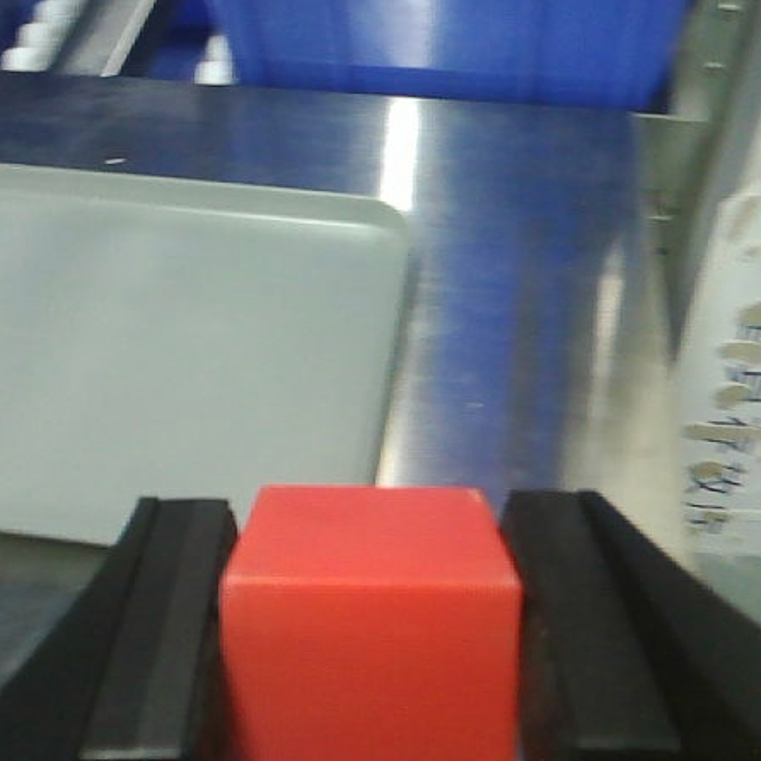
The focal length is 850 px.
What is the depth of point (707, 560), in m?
1.204
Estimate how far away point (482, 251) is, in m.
0.472
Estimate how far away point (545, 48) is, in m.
0.556
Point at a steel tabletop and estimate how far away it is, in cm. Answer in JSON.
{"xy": [538, 284], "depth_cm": 45.2}
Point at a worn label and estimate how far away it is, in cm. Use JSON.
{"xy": [755, 352], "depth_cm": 94.0}
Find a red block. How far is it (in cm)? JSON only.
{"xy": [371, 633], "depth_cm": 9.1}
